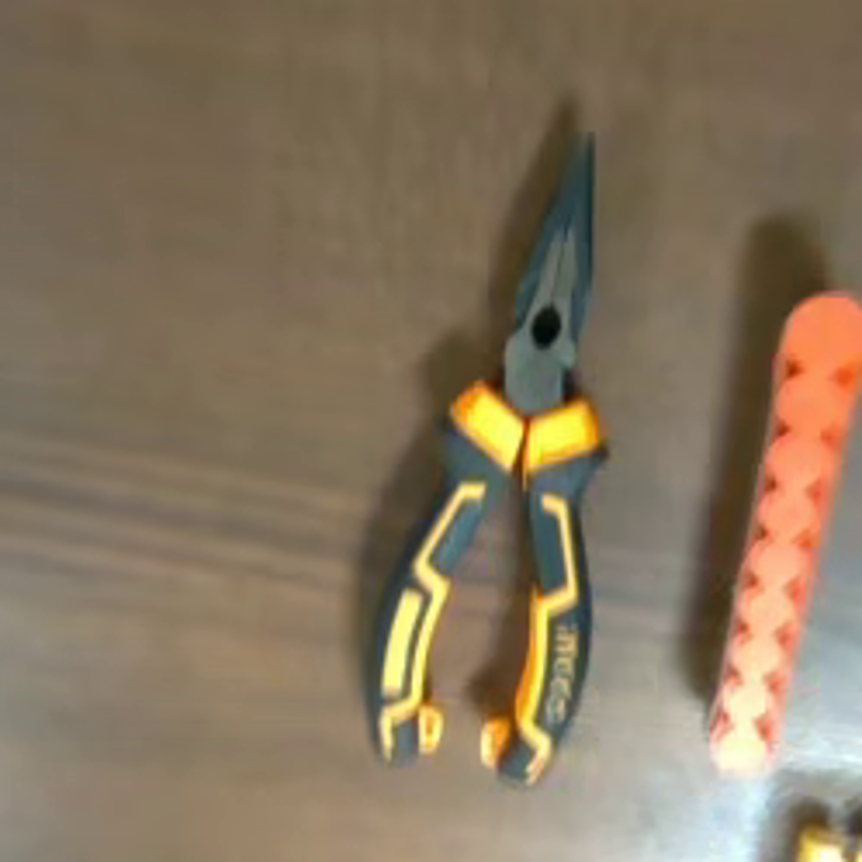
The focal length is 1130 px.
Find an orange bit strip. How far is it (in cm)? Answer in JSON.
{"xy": [822, 365], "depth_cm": 26.5}
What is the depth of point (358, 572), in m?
0.31
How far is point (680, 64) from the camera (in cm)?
27.0
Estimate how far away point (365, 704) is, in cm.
32.0
